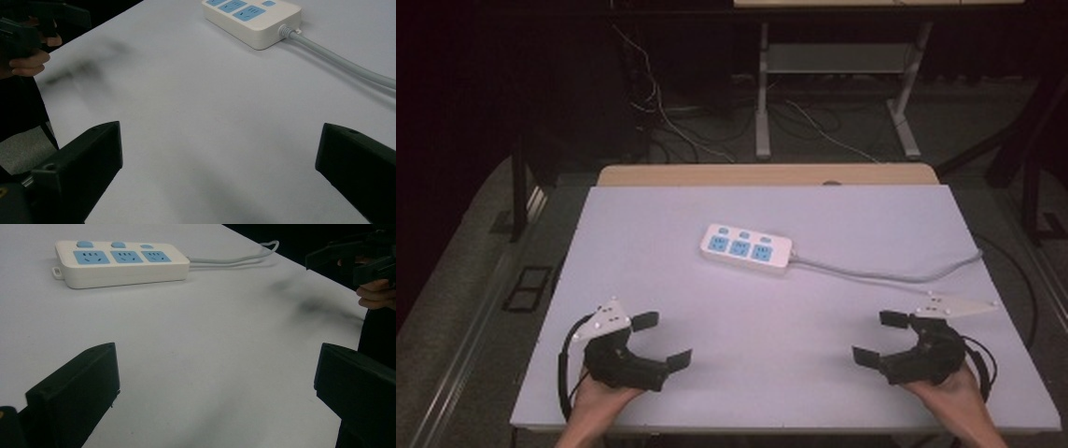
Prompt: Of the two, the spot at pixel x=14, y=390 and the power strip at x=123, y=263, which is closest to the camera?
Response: That would be the spot at pixel x=14, y=390.

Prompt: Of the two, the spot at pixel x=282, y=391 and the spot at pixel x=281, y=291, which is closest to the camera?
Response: That would be the spot at pixel x=282, y=391.

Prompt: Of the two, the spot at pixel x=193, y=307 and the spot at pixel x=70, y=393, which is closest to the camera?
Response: That would be the spot at pixel x=70, y=393.

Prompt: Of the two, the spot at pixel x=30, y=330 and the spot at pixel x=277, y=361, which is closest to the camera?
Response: That would be the spot at pixel x=30, y=330.

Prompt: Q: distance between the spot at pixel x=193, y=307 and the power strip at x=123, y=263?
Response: Around 103 millimeters, point to point.

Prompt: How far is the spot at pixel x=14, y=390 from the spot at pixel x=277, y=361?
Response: Close to 246 millimeters.

